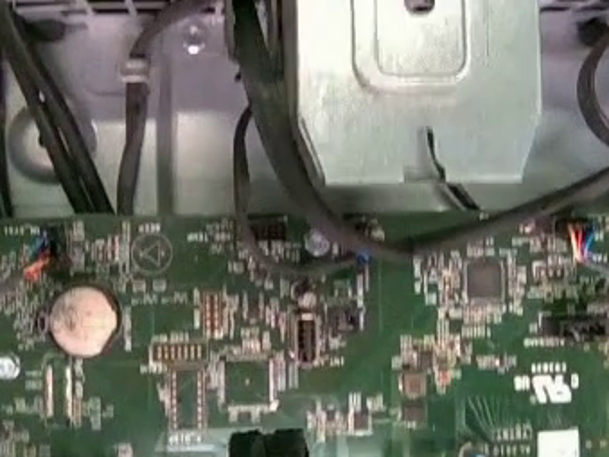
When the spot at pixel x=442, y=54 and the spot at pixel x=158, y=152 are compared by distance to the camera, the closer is the spot at pixel x=442, y=54.
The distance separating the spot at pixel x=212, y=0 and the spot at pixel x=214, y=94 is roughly 4.5 cm.
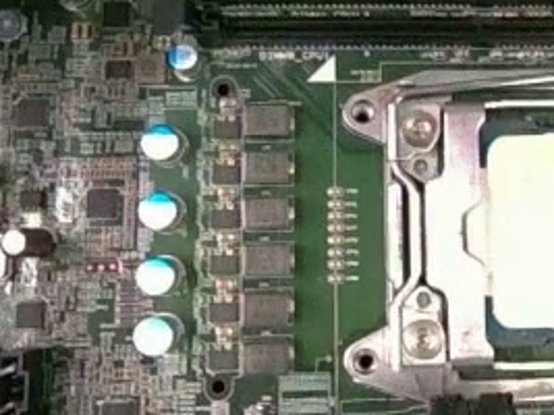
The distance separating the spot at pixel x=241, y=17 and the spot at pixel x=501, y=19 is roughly 6.1 cm.
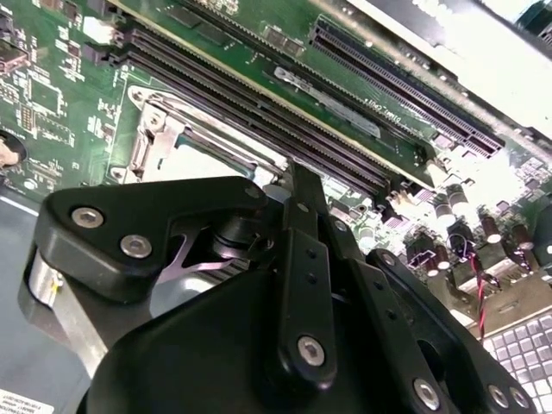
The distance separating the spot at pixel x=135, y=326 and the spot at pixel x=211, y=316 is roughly 1.6 cm.
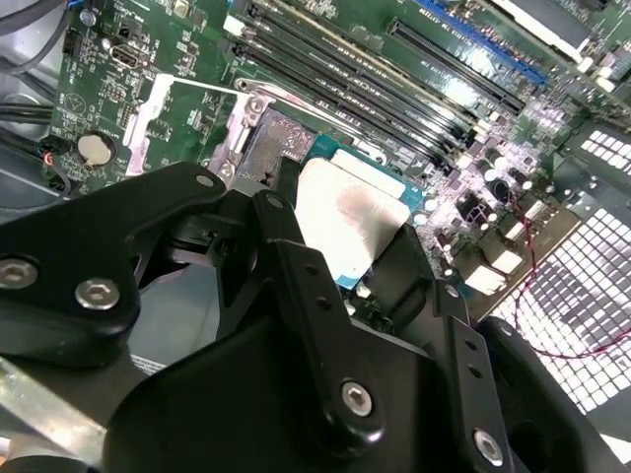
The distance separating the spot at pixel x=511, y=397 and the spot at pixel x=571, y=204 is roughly 18.3 cm.
